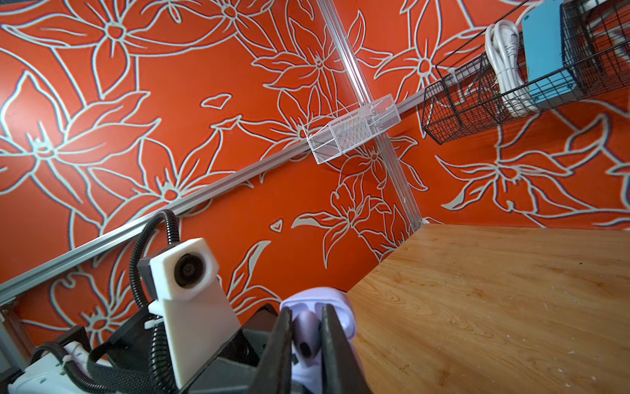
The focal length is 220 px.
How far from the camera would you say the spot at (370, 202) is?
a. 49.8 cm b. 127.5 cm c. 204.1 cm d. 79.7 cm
d
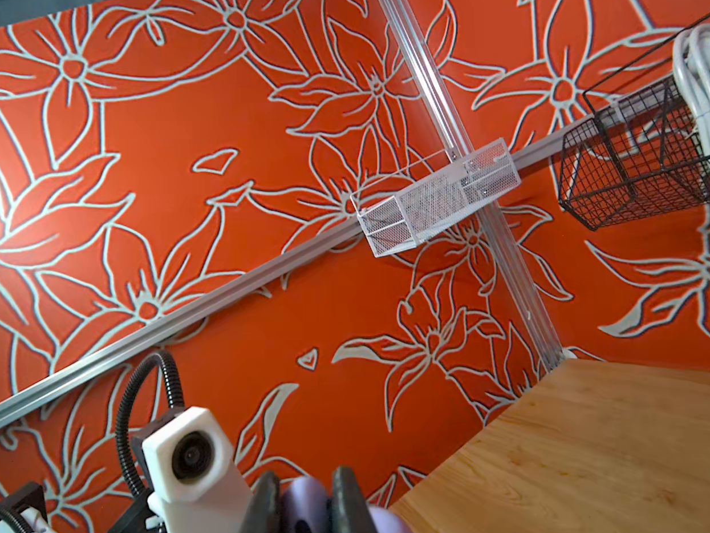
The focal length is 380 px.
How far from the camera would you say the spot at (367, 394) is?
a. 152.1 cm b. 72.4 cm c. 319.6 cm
b
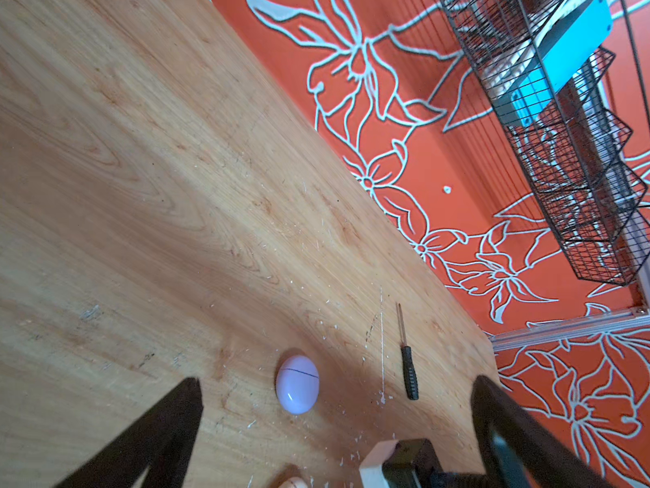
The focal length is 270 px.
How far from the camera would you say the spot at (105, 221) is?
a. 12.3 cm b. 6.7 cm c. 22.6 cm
c
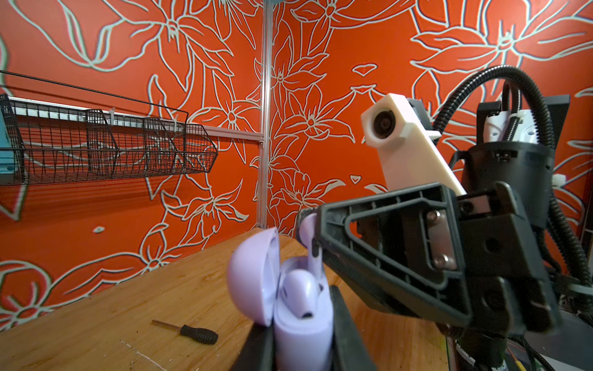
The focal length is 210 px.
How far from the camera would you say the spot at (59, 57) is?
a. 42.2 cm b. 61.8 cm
a
